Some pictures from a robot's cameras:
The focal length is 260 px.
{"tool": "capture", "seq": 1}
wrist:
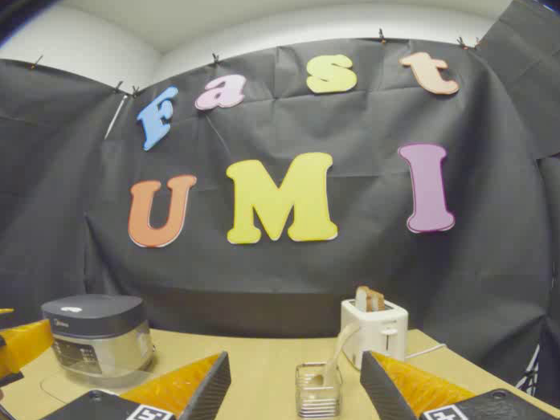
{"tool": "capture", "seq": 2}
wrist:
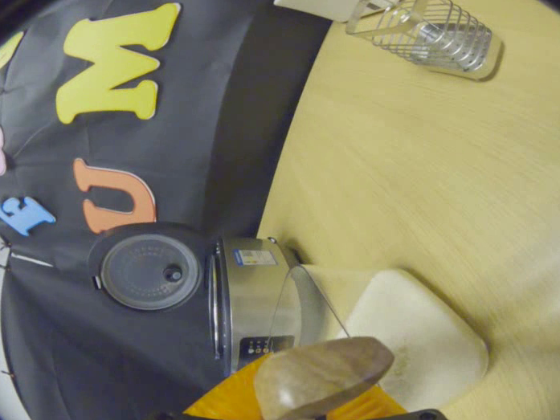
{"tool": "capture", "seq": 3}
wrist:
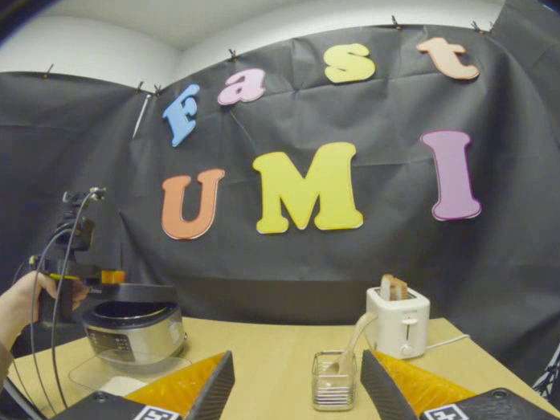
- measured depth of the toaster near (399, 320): 45.2 centimeters
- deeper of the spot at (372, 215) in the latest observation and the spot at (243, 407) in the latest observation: the spot at (372, 215) in the latest observation
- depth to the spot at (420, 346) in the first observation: 55.6 centimeters
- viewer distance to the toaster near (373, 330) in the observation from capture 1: 43.8 centimeters
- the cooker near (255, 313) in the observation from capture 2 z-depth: 33.7 centimeters
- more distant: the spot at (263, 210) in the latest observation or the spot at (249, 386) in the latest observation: the spot at (263, 210) in the latest observation
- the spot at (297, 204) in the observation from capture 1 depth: 81.8 centimeters
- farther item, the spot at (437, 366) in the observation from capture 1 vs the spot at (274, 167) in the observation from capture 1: the spot at (274, 167) in the observation from capture 1
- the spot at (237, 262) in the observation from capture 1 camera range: 80.5 centimeters
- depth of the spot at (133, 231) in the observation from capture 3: 111.2 centimeters
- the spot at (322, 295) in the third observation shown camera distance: 76.4 centimeters
